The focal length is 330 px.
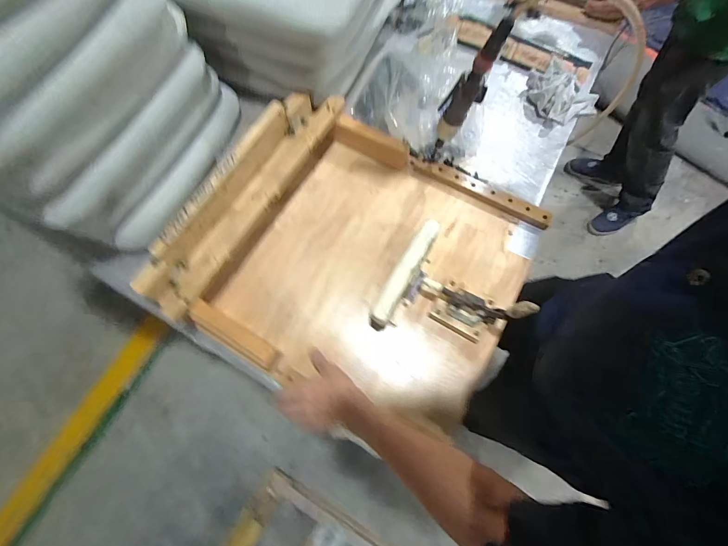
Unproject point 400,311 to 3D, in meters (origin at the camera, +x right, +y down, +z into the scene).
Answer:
(0.069, 0.073, 0.628)

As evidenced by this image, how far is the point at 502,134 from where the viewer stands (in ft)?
2.528

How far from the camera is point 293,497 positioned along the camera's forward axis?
1090mm

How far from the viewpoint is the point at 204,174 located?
763 millimetres

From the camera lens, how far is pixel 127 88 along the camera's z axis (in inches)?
22.50

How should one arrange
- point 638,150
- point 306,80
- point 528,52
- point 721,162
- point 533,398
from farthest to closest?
point 721,162
point 638,150
point 528,52
point 306,80
point 533,398

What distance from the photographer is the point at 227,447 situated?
4.075 feet

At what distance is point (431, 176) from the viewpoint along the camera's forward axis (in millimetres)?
706

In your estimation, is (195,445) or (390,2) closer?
(390,2)

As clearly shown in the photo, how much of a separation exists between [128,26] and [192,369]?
1166 mm

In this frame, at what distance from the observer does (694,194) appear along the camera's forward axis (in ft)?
4.932

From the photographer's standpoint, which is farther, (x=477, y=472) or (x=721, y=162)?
(x=721, y=162)

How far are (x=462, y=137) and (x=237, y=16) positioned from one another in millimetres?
506

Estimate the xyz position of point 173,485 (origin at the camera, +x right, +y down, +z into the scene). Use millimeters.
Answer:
(-679, 758, 1183)

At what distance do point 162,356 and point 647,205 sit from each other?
204.0 centimetres

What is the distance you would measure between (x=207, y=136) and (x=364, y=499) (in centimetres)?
121.1

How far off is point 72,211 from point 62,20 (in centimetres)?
27.2

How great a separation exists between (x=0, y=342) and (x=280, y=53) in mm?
1576

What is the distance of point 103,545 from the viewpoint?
1.116 meters

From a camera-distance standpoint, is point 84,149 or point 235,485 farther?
point 235,485

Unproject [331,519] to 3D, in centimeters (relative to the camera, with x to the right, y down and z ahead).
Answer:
(-10.3, 78.5, 105.9)

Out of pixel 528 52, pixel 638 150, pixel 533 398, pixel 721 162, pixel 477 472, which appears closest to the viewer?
pixel 533 398

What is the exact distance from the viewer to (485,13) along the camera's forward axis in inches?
34.96
